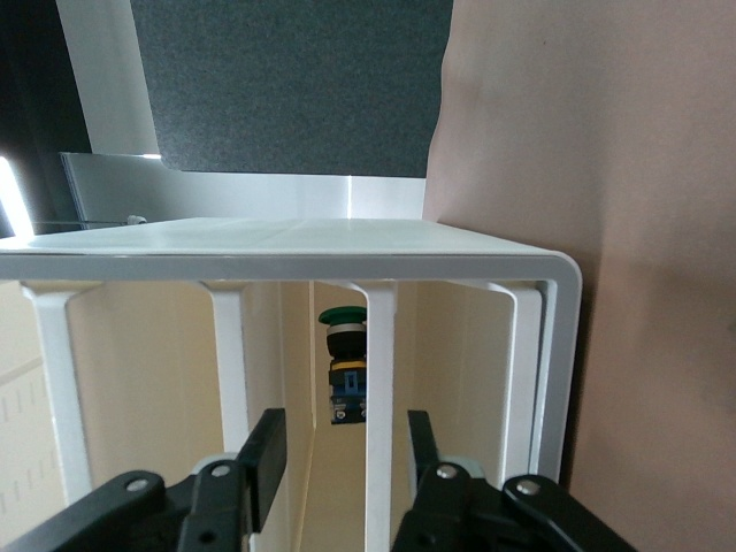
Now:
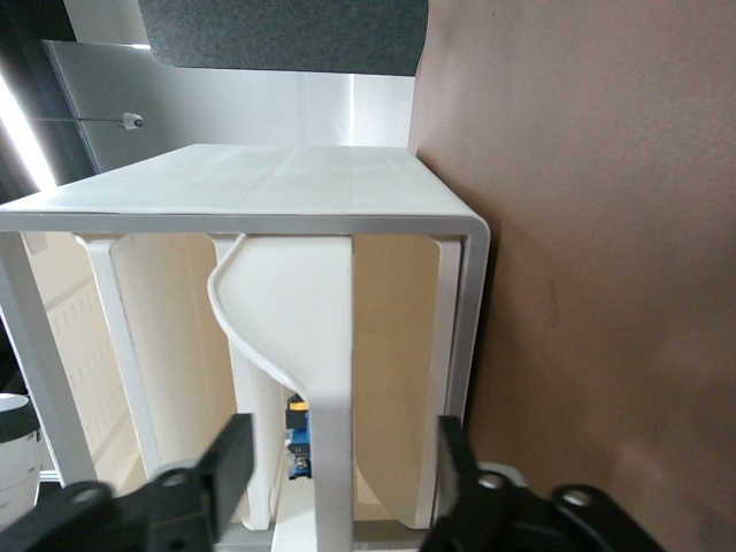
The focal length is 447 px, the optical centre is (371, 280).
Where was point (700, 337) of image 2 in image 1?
out of view
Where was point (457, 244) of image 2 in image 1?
[535, 292]
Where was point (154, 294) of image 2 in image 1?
[127, 373]
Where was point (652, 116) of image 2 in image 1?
out of view
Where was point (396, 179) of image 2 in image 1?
[432, 234]
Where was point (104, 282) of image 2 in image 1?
[52, 350]
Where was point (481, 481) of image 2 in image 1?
on the gripper
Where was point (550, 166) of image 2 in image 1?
[695, 160]
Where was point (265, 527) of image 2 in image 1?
out of view
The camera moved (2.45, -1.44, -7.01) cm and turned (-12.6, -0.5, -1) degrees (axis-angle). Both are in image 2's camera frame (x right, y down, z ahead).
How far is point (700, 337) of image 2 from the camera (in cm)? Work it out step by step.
Same point in image 1: out of view, so can't triangulate
Estimated depth ≈ 11.0 cm
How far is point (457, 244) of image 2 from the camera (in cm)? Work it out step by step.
Same point in image 1: (535, 292)
Lens distortion: small
With the camera's turn undone = (535, 292) rotated by (12.6, 0.5, 1) degrees = (543, 195)
Parallax in x = 543 - 457 = 86 px
Pixels from centre = 543 - 371 = 172 px
Depth = (focal length × move right - pixels from centre × move ahead) / parallax = (447 × 2.45 - 172 × (-7.01)) / 86 = (1095.15 - (-1205.72)) / 86 = 2300.87 / 86 = 26.8 cm
